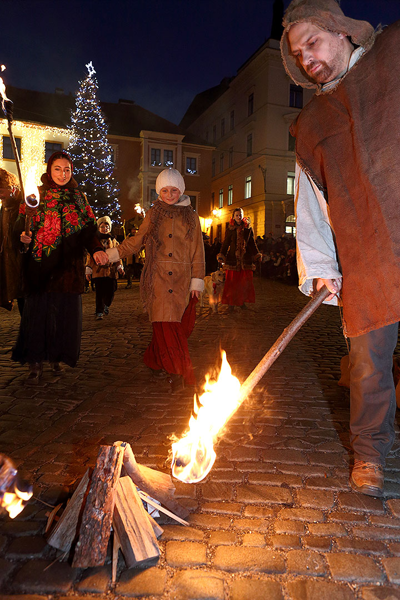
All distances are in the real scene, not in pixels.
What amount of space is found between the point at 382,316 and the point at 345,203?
665mm

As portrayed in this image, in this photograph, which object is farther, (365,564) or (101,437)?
(101,437)

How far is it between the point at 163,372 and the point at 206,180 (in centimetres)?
3659

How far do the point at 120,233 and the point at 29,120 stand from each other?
610 inches

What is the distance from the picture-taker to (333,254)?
107 inches

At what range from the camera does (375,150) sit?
2.37 meters

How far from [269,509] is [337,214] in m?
1.69

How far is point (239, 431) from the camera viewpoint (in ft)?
11.6

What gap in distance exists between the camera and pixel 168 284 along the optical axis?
15.4ft

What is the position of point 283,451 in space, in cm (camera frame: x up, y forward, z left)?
(-107, 315, -59)

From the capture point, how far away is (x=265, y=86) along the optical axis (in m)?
34.8

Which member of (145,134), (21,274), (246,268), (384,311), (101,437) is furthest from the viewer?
(145,134)

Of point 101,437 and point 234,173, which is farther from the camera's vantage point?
point 234,173

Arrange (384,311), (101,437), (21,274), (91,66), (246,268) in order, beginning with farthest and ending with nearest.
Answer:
1. (91,66)
2. (246,268)
3. (21,274)
4. (101,437)
5. (384,311)

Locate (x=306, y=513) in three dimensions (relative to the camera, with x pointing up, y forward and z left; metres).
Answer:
(-1.14, 2.37, -0.57)

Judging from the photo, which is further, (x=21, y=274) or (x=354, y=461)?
(x=21, y=274)

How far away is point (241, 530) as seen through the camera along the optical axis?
2205 millimetres

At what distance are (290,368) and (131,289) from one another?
37.7 ft

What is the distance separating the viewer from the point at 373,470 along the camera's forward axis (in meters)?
2.61

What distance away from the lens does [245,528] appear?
87.7 inches

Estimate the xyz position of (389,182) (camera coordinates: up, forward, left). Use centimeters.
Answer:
(62, 235, -100)

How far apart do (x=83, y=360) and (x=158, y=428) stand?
8.58 feet

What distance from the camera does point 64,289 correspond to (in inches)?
191
